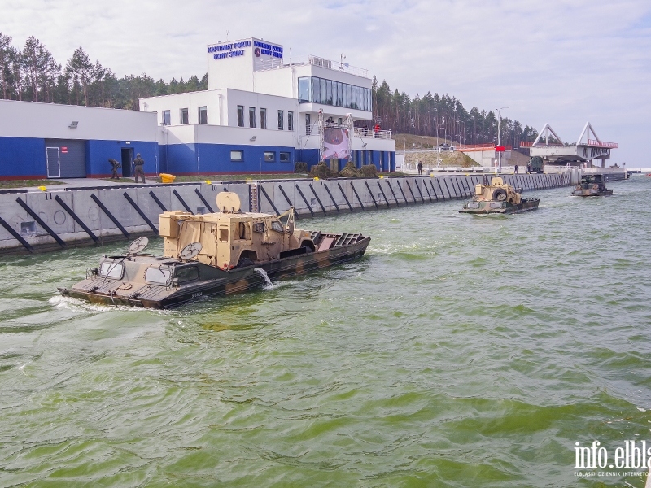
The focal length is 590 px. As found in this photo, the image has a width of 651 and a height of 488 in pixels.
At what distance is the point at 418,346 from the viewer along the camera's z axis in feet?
39.3

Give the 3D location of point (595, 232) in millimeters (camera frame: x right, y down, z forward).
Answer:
(13933, -610, 29968)

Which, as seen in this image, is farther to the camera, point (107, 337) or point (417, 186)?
point (417, 186)

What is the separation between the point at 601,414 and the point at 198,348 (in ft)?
24.7

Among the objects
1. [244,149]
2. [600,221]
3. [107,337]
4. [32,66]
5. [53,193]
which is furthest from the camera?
[32,66]

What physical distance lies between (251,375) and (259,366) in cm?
43

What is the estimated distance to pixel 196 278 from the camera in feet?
50.6

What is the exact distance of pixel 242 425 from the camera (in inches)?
340

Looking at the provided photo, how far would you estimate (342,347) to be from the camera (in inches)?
473

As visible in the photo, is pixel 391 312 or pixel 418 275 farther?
pixel 418 275

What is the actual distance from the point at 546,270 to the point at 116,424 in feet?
50.3

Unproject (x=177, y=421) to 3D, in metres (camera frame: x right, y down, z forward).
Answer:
(-2.21, 2.66, 8.82)

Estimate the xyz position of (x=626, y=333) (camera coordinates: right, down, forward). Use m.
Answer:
(6.45, 1.92, 12.41)

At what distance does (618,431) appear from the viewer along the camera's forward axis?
8.19m

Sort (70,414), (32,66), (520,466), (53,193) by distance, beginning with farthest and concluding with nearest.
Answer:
(32,66) → (53,193) → (70,414) → (520,466)

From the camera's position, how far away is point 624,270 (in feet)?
63.3

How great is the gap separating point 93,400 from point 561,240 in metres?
22.9

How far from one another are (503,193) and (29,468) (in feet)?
120

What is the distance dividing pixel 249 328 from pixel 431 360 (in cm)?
440

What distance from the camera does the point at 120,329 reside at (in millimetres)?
13257

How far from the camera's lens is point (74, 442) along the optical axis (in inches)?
320

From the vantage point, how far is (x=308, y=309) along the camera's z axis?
1510 centimetres
